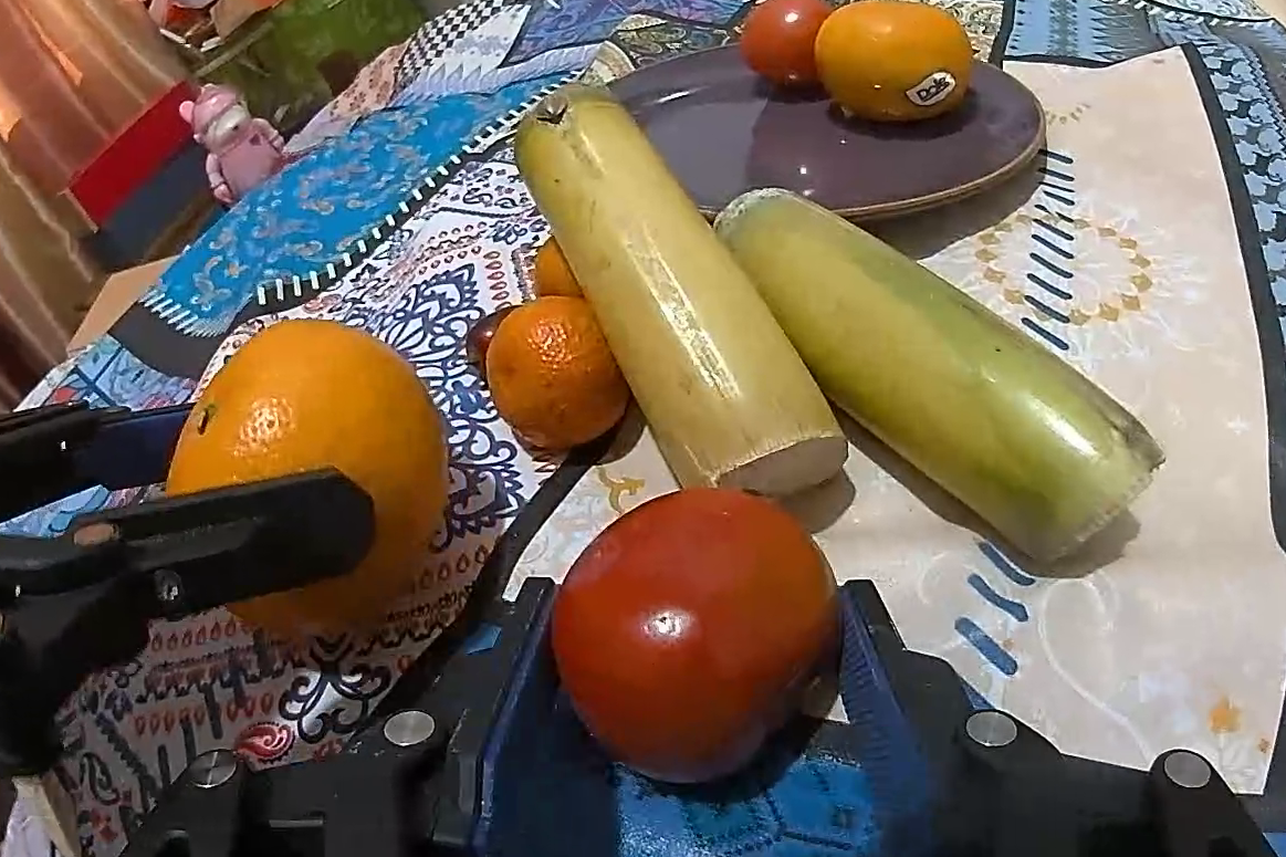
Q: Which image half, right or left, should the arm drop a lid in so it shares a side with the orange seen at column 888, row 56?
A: right
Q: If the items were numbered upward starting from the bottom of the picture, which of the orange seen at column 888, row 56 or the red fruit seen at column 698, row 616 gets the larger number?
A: the orange
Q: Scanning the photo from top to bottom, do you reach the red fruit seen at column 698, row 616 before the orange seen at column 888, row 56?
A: no
